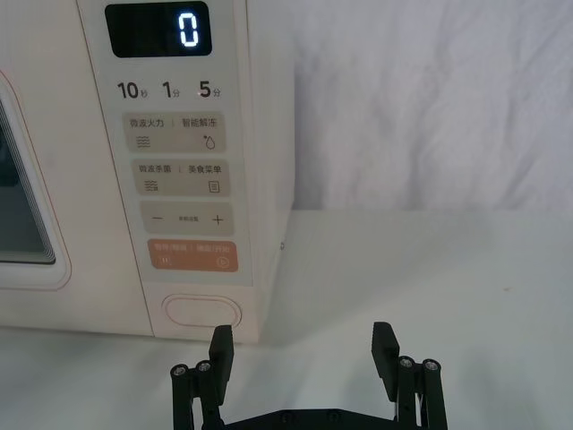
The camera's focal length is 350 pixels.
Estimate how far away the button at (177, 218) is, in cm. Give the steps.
True span ≈ 5.6 cm
Endpoints: (143, 218), (232, 219)
Span in pixels = sqrt((232 - 143)^2 + (219 - 218)^2) = 89 px
Distance = focal length * true span / span in pixels = 350 * 5.6 / 89 = 22.0 cm
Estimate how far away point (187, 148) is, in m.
0.195
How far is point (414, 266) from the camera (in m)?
0.367
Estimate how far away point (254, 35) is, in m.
0.188
